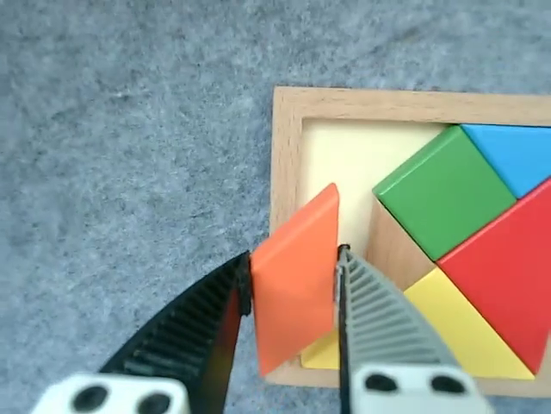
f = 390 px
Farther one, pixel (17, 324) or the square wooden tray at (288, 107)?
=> Pixel (17, 324).
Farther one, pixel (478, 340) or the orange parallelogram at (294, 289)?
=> Pixel (478, 340).
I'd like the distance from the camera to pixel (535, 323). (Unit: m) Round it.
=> ~0.15 meters.
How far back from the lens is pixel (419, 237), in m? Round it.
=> ~0.14 meters.
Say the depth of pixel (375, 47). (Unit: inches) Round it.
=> ~5 inches.
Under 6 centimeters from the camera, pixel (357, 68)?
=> No.
